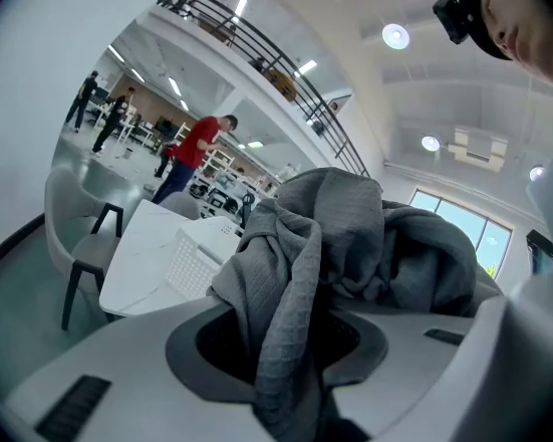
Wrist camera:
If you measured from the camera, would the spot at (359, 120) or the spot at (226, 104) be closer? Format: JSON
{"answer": "spot at (226, 104)"}
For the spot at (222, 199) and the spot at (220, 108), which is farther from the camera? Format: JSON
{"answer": "spot at (222, 199)"}
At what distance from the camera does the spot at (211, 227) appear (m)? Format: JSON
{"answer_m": 0.66}
